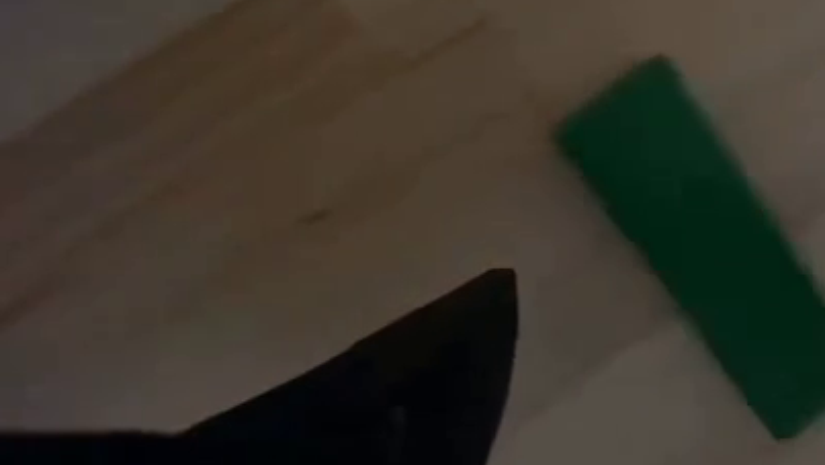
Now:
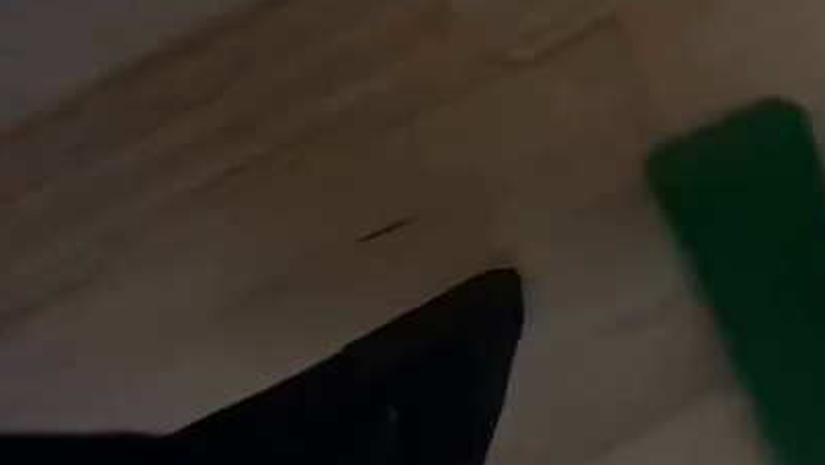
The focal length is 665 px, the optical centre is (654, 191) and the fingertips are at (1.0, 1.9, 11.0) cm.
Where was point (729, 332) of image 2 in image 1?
[651, 267]
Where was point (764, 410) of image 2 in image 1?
[710, 334]
